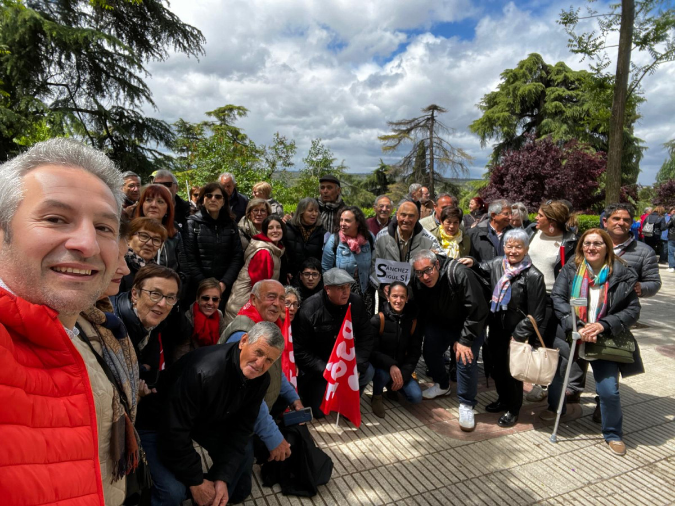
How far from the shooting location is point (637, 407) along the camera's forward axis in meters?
4.39

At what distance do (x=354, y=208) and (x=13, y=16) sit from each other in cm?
1430

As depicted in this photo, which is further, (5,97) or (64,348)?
(5,97)

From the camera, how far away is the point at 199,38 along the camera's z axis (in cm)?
1623

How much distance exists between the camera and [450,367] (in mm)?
5105

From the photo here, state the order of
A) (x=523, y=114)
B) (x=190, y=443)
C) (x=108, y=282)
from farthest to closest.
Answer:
(x=523, y=114) > (x=190, y=443) > (x=108, y=282)

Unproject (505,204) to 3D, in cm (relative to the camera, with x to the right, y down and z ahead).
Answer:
(218, -63, 539)

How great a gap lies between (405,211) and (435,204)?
1936 mm

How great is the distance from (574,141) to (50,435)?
26596mm

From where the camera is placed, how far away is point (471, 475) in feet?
10.5

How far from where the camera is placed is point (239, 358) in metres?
2.58

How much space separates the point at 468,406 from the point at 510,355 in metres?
0.69

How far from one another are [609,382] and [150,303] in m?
3.71

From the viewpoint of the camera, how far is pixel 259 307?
342 centimetres

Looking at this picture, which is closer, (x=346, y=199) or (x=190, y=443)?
(x=190, y=443)

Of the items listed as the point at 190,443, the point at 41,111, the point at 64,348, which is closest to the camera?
the point at 64,348

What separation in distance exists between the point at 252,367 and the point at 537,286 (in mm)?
2668

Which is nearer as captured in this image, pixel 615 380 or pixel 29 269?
pixel 29 269

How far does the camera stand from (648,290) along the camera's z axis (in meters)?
4.11

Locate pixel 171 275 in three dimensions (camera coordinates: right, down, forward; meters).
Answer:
(-1.11, 0.15, 2.77)

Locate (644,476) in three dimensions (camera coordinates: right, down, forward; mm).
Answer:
(2398, 1744, 3244)

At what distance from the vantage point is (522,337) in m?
3.72

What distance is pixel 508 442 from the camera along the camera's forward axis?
3.67m
